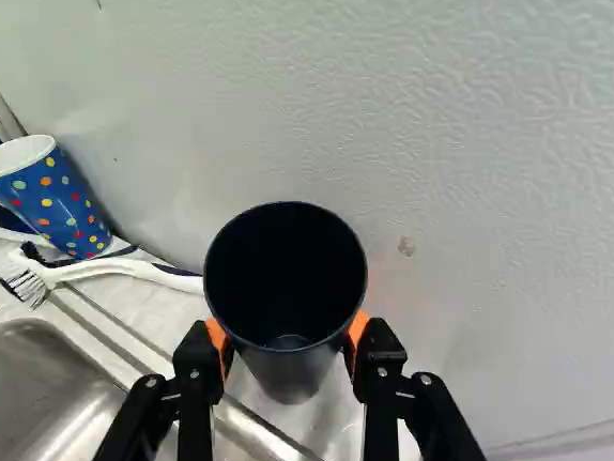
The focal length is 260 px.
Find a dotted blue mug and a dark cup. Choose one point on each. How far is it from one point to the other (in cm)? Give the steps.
Dotted blue mug: pixel (25, 172), depth ≈ 25.5 cm
Dark cup: pixel (287, 263), depth ≈ 16.7 cm
Gap in the image plane ≈ 28.4 cm
Depth gap = 25.5 - 16.7 = 8.8 cm
Distance = sqrt(gap in the image plane^2 + depth gap^2) = sqrt(28.4^2 + 8.8^2) = 29.7 cm
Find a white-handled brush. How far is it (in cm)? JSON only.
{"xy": [30, 281], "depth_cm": 29.2}
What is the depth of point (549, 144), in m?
0.082
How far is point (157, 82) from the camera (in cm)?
15.5
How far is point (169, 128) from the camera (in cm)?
17.8
